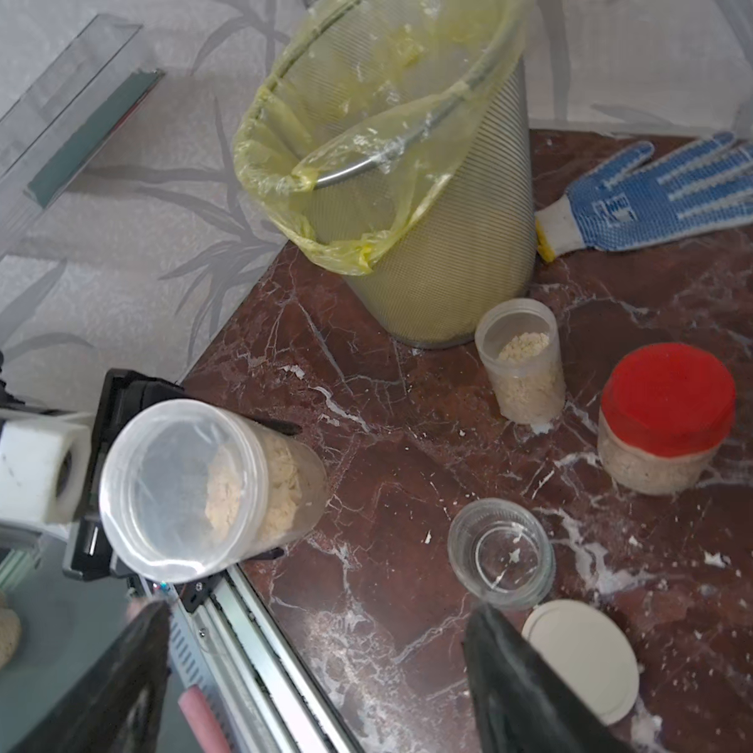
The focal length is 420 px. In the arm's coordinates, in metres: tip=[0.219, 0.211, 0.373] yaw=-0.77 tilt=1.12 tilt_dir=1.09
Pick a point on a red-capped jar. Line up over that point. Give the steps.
Red-capped jar: at (665, 416)
Where the gripper would land: (534, 662)
Gap right in the picture ~ 0.127 m
Gap up in the picture ~ 0.125 m
Picture right, in the arm's axes = (cos(yaw), sin(yaw)) = (cos(-0.77), sin(-0.77)) = (0.718, -0.696)
Picture up, in the arm's axes = (-sin(yaw), cos(yaw)) = (0.696, 0.718)
Move = gap right * picture right + gap up * picture up = 0.127 * (0.718, -0.696) + 0.125 * (0.696, 0.718) = (0.178, 0.001) m
New position = tip + move = (0.219, 0.211) + (0.178, 0.001) = (0.397, 0.212) m
Length of the move = sqrt(0.178**2 + 0.001**2) = 0.178 m
Already lined up (within 0.02 m)? 0.178 >= 0.02, so no
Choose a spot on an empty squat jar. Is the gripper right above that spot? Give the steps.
Empty squat jar: at (501, 554)
Where the gripper would land: (534, 662)
Gap right in the picture ~ -0.008 m
Gap up in the picture ~ 0.083 m
Picture right, in the arm's axes = (cos(yaw), sin(yaw)) = (cos(-0.77), sin(-0.77)) = (0.718, -0.696)
Picture up, in the arm's axes = (-sin(yaw), cos(yaw)) = (0.696, 0.718)
Move = gap right * picture right + gap up * picture up = -0.008 * (0.718, -0.696) + 0.083 * (0.696, 0.718) = (0.052, 0.065) m
New position = tip + move = (0.219, 0.211) + (0.052, 0.065) = (0.271, 0.276) m
Length of the move = sqrt(0.052**2 + 0.065**2) = 0.083 m
Lined up (within 0.02 m)? 0.083 >= 0.02, so no
